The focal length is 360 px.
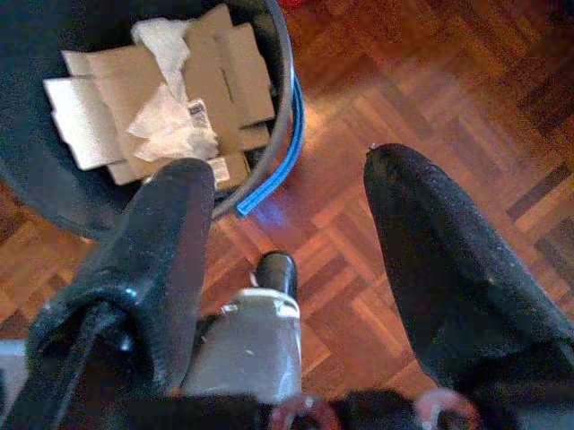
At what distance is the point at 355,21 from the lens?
59.4 centimetres

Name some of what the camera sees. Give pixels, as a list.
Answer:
- blue strip [273,175]

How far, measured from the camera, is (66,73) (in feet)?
1.33

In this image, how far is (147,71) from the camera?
0.43m

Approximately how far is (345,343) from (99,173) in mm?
468

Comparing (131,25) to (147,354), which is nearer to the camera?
(147,354)

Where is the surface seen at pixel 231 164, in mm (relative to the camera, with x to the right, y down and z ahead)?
(-66, -56, 437)

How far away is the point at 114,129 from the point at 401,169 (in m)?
0.43

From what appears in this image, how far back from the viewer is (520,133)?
606mm

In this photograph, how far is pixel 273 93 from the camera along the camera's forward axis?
402 mm

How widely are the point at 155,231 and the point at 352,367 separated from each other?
63.8 centimetres

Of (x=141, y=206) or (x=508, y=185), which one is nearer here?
(x=141, y=206)

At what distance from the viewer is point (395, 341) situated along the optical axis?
614 mm

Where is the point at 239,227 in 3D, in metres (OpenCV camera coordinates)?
(-0.079, 0.030, 0.618)

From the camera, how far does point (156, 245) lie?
6.1 centimetres

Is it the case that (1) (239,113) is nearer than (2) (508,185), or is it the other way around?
(1) (239,113)

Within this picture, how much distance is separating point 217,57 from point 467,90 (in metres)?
0.43

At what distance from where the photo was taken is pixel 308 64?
601 mm
